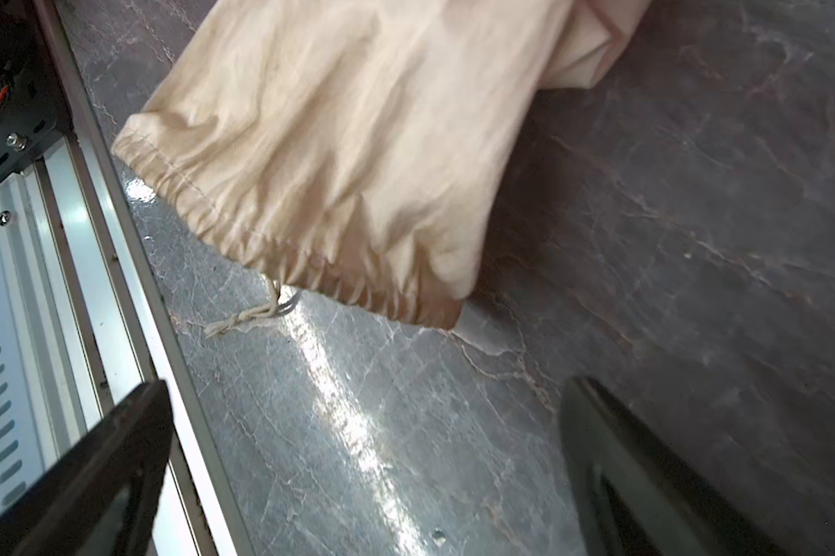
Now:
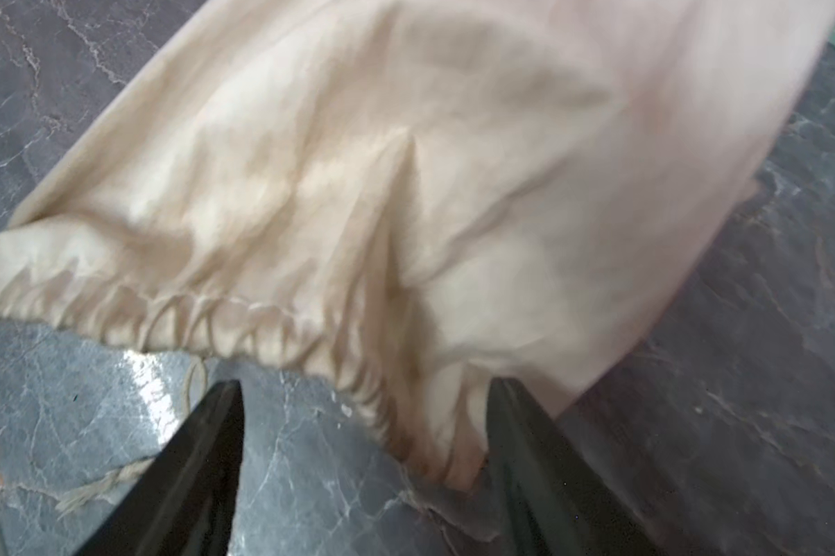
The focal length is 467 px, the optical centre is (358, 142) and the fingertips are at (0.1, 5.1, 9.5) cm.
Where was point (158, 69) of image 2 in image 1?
[207, 24]
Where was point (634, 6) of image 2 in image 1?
out of view
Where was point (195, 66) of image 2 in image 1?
[232, 22]
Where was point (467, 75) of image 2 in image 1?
[367, 1]
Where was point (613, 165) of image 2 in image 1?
[453, 36]
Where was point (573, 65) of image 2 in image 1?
out of view
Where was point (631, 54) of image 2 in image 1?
out of view
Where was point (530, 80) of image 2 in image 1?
out of view
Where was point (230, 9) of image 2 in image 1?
out of view
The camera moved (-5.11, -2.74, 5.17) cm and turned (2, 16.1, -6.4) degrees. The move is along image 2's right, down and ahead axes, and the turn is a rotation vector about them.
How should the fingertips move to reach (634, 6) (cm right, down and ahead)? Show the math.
Same point in image 1: out of view, so can't triangulate
Depth by eye ≈ 8.6 cm
Right of the camera ≈ 5.1 cm
Down from the camera ≈ -2.3 cm
Offset = (right, down, depth) − fingertips = (5.1, -2.3, 8.6) − (0.1, 5.1, 9.5) = (5.0, -7.4, -0.9) cm
Between the fingers? no
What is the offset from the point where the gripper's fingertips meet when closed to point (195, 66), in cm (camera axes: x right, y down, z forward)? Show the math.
Same point in image 1: (232, 22)
Lens distortion: small
With the camera's turn undone = (232, 22) rotated by (-2, -16.1, 6.4) degrees = (93, 3)
Parallax in x = 93 − 195 = -102 px
Pixels from centre = 93 − 358 = -265 px
Depth = (focal length × move right − pixels from centre × move ahead) / parallax = (467 × (-5.11) − (-265) × 5.17) / (-102) = (-2386.37 − (-1370.05)) / (-102) = -1016.32 / (-102) = 10.0 cm
Right of the camera = (x − centre x) × depth / focal length = (195 − 358) × 10.0 / 467 = -3.5 cm
Down from the camera = (y − centre y) × depth / focal length = (66 − 142) × 10.0 / 467 = -1.6 cm
Offset = (right, down, depth) − fingertips = (-3.5, -1.6, 10.0) − (0.1, 5.1, 9.5) = (-3.6, -6.7, 0.5) cm
Between the fingers? no
